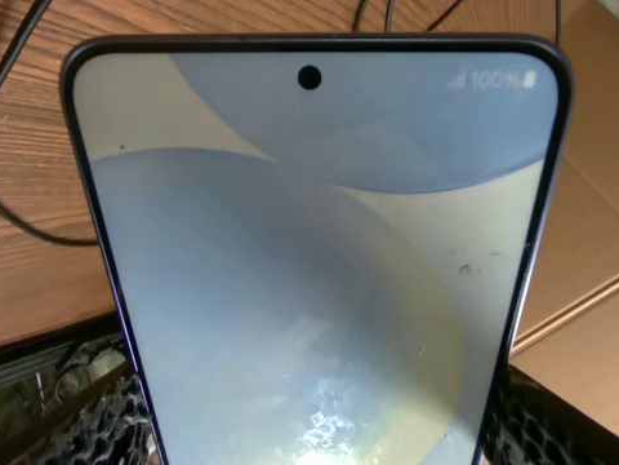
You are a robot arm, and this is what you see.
Determine whether pixel column 85, row 208 is positioned at a distance of less than 30 inches from the camera. Yes or no? yes
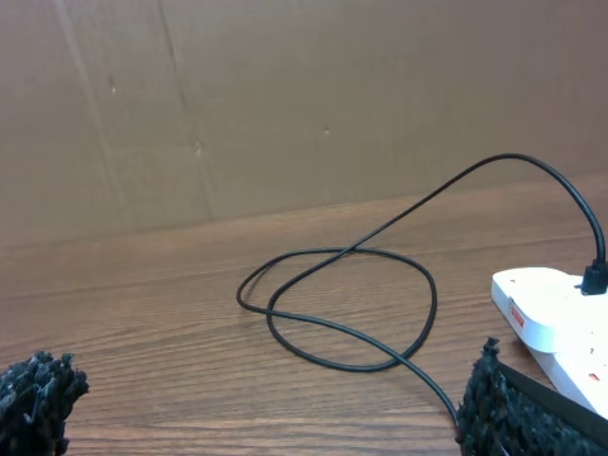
Determine whether pixel column 498, row 333 is positioned at a distance of less than 10 inches from the camera. Yes or no? no
